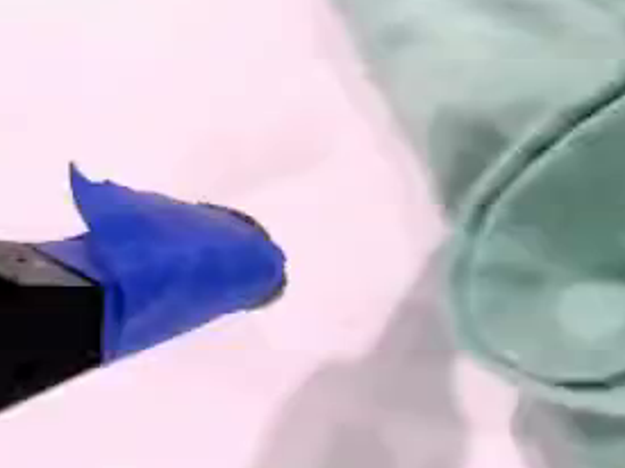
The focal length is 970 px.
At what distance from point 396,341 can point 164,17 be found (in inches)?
4.50

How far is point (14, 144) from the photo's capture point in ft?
0.886

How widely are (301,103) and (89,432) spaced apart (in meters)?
0.099

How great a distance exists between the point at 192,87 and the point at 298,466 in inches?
4.05

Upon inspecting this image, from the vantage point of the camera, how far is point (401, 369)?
19.0 cm

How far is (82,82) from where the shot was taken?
0.854 feet

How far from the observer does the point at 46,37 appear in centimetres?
27.3

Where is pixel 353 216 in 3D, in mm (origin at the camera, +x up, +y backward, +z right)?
(4, -203, 9)

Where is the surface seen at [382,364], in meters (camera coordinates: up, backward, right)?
(-0.029, -0.192, 0.014)

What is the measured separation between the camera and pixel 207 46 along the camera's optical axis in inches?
9.37

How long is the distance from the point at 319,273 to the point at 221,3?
8.1cm

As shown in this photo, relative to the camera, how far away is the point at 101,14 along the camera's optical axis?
262mm

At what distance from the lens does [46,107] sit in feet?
0.872

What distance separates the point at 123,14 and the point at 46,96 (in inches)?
1.28

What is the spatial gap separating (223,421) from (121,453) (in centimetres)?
3.1

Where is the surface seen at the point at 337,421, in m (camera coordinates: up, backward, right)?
(-0.042, -0.195, 0.005)

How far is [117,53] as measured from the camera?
10.07 inches

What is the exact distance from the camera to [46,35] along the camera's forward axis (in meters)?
0.273
